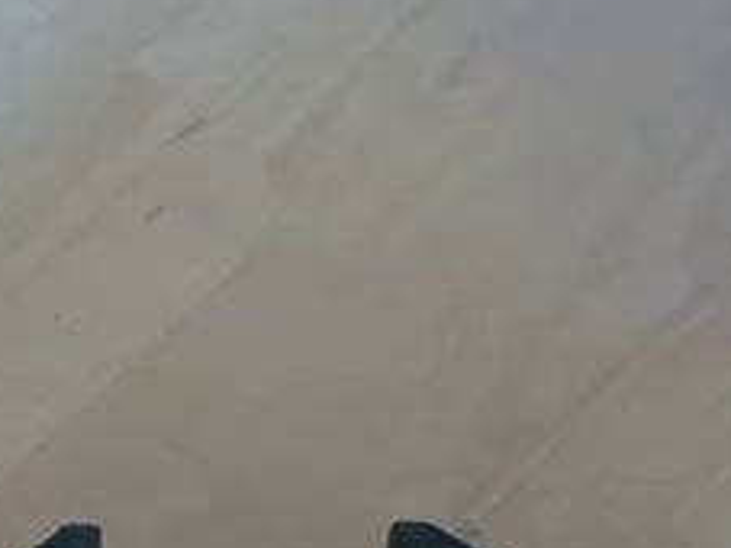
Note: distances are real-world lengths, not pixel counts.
the spot at column 111, row 356 → the spot at column 359, row 504 length: 43 millimetres
the spot at column 111, row 356 depth: 148 millimetres
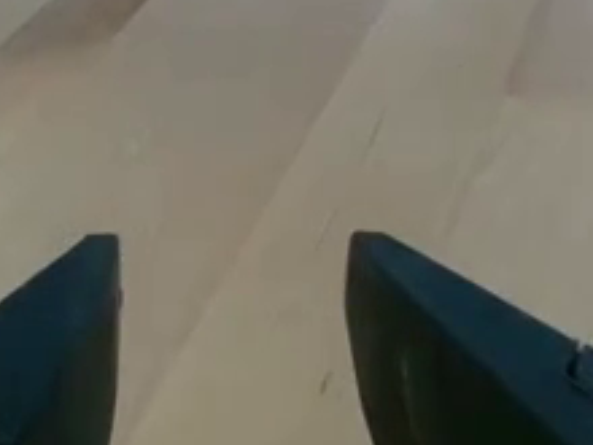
the spot at column 314, row 90 → the spot at column 467, row 117 length: 48 millimetres
the spot at column 405, row 395 depth: 95 millimetres
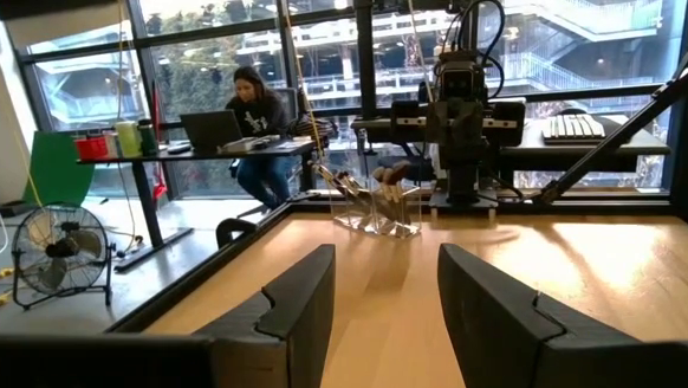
the spot at column 614, row 280 → the spot at column 12, row 329 length: 2701 millimetres
the spot at column 12, row 329 depth: 2056 millimetres
